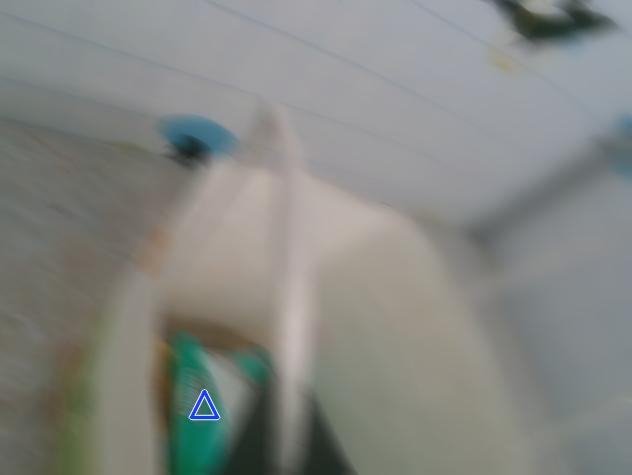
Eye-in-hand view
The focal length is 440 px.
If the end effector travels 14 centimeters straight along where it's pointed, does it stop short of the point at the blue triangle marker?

No.

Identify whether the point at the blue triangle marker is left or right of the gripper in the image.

Left.

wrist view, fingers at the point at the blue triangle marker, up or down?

Down.

